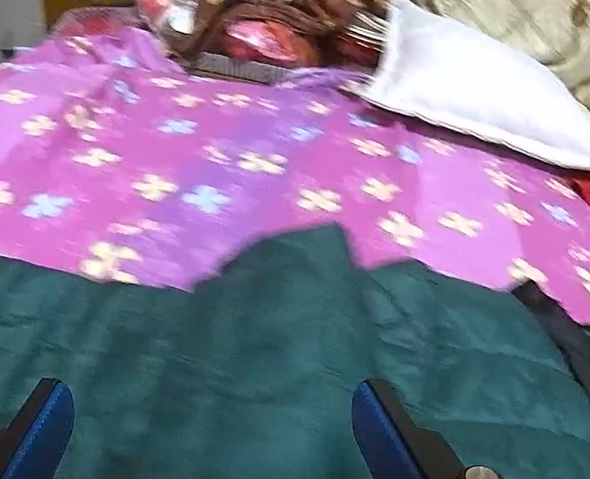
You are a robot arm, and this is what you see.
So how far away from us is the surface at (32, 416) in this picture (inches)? Looks like 3.3 inches.
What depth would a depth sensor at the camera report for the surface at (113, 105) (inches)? It's roughly 21.7 inches from the lens.
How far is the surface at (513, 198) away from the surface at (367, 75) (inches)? The distance is about 14.1 inches.
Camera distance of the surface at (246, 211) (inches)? Maybe 16.2 inches.
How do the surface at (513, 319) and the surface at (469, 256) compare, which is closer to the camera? Looks like the surface at (513, 319).
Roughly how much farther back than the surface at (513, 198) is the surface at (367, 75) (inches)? Depth difference is 9.6 inches.
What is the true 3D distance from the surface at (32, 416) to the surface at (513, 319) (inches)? 12.4 inches or so.
